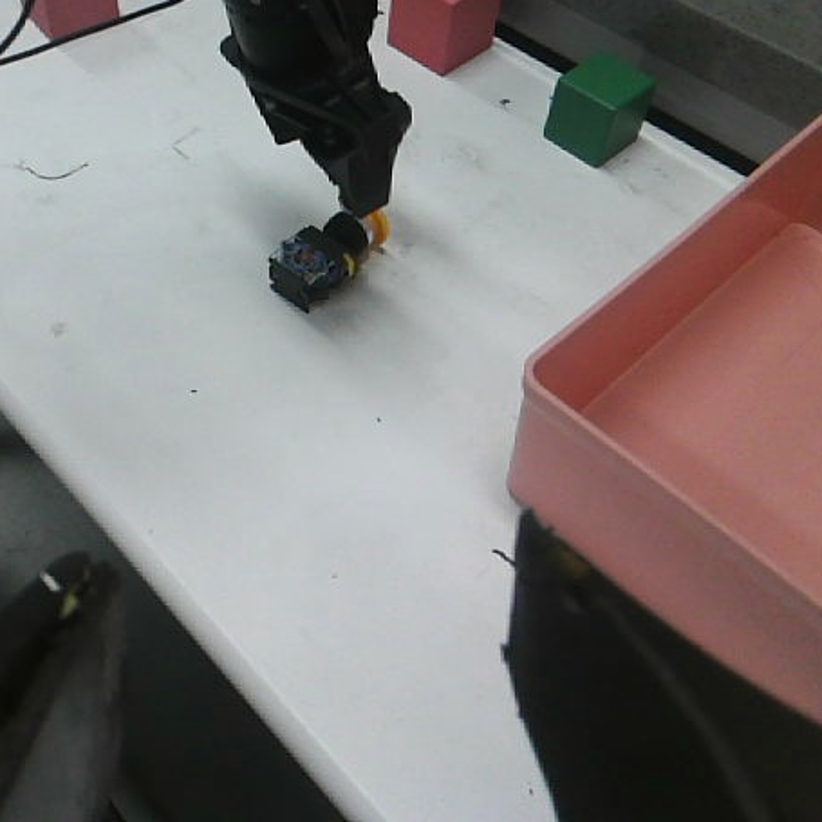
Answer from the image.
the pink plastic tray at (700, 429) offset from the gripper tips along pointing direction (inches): 13.7
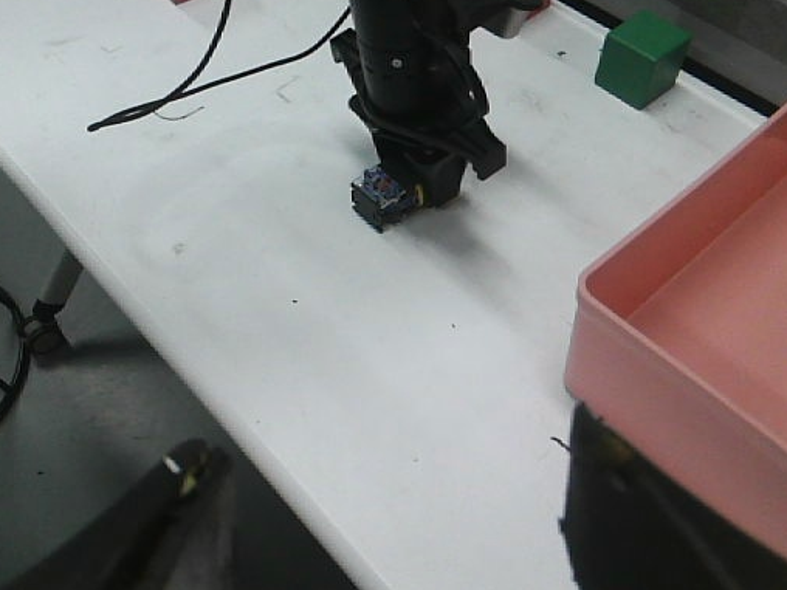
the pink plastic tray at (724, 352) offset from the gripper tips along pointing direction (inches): 13.2
